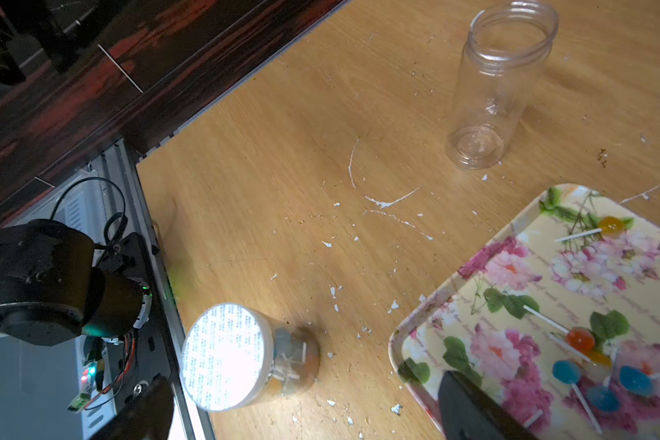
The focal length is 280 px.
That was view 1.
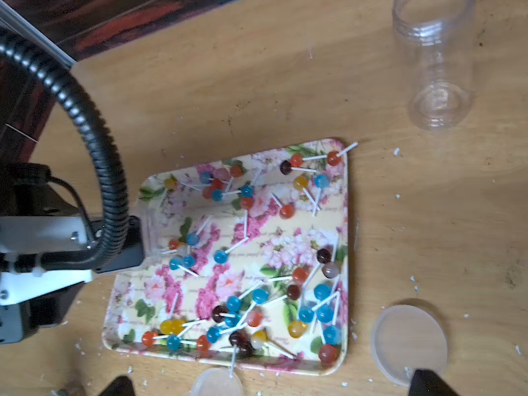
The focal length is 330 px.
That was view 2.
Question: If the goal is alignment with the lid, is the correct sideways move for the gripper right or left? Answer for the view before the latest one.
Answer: Left

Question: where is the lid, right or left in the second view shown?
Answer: Right

